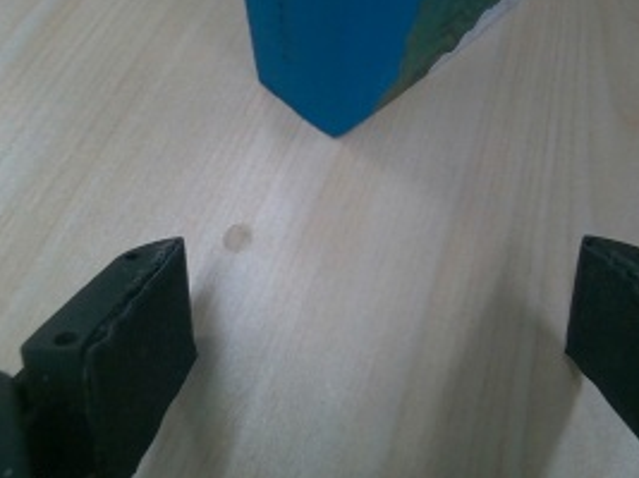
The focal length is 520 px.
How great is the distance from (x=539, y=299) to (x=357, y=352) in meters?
0.04

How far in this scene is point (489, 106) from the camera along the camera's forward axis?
0.427ft

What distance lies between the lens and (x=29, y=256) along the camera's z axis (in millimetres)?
112

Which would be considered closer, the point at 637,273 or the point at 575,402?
the point at 637,273

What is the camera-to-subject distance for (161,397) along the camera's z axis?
0.08 meters

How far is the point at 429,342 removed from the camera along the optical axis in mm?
105

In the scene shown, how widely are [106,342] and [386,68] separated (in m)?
0.08

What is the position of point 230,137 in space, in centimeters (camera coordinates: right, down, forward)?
(-2.1, -2.4, 12.5)

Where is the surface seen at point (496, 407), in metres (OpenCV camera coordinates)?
(0.034, 0.033, 0.100)

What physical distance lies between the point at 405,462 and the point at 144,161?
8.6 cm

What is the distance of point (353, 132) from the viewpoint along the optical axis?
12.6 cm

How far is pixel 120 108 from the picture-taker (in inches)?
5.06

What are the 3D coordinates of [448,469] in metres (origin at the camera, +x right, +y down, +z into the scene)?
(0.024, 0.043, 0.095)

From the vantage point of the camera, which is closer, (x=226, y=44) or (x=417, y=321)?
(x=417, y=321)

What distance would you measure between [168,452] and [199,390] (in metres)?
0.01

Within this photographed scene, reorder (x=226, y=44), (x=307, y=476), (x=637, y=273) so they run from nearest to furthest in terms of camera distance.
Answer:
(x=637, y=273) < (x=307, y=476) < (x=226, y=44)

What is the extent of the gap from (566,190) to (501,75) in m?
0.04

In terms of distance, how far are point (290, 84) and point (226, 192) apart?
0.03 metres

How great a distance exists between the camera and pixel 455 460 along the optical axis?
96 millimetres

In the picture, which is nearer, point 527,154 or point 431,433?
point 431,433

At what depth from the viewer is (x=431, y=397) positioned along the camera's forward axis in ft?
0.33

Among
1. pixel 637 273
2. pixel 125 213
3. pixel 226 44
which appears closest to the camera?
pixel 637 273

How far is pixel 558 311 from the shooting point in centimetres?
10.8
